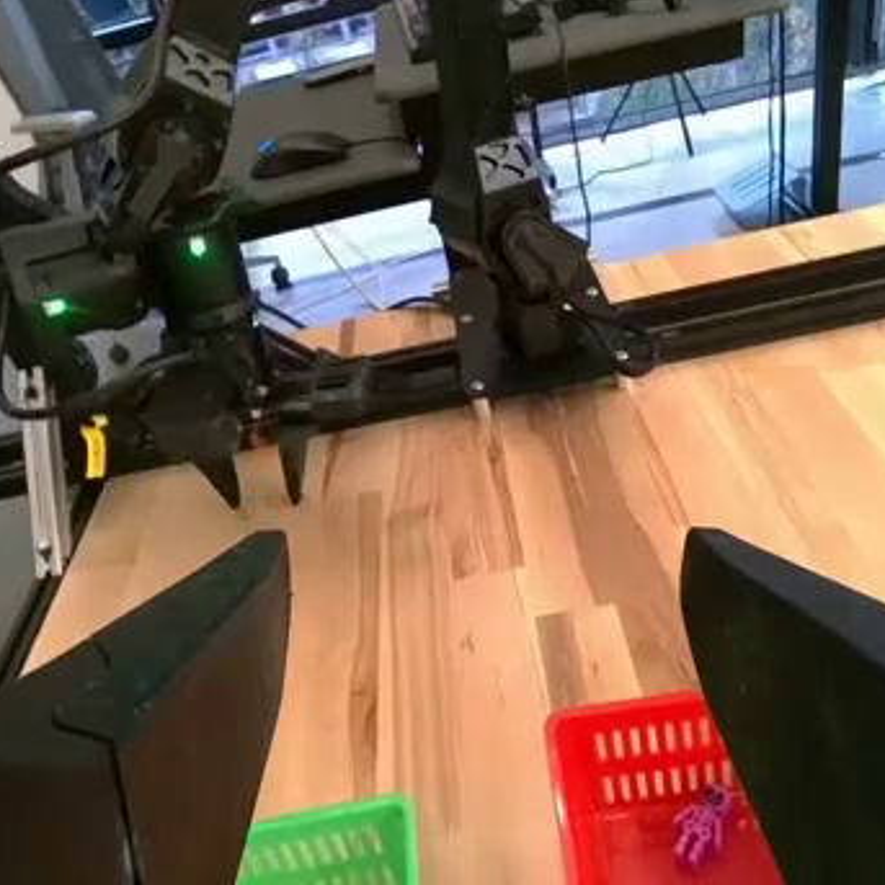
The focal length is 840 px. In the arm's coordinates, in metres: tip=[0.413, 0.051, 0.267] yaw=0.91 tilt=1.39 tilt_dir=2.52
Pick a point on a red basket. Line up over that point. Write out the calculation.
Red basket: pixel (641, 754)
Going straight down, the gripper lands: below the picture
Gap right in the picture ~ 0.028 m
Gap up in the picture ~ 0.140 m
Picture right, in the arm's axes = (cos(yaw), sin(yaw)) = (cos(0.91), sin(0.91)) = (0.614, 0.790)
Picture up, in the arm's axes = (-sin(yaw), cos(yaw)) = (-0.790, 0.614)
Move = gap right * picture right + gap up * picture up = 0.028 * (0.614, 0.790) + 0.140 * (-0.790, 0.614) = (-0.093, 0.108) m
Goal = tip + move = (0.413, 0.051) + (-0.093, 0.108) = (0.320, 0.159) m
Length of the move = sqrt((-0.093)**2 + 0.108**2) = 0.143 m
Lined up before moving (within 0.02 m)? 0.143 >= 0.02, so no
